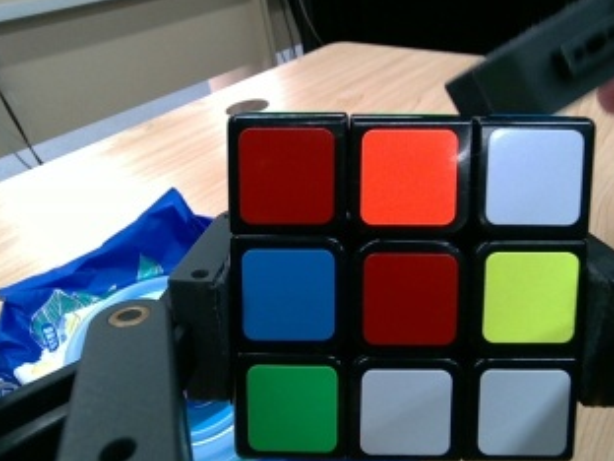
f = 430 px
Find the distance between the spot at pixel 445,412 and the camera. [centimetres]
approximately 7.2 centimetres

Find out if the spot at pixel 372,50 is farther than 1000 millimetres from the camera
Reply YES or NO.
NO

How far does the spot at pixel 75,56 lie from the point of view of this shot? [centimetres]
approximately 142.2 centimetres

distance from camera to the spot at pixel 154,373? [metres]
approximately 0.060 metres

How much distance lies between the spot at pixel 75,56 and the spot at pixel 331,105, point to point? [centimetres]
approximately 130.0 centimetres

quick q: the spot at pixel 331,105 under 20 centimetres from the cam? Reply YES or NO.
NO

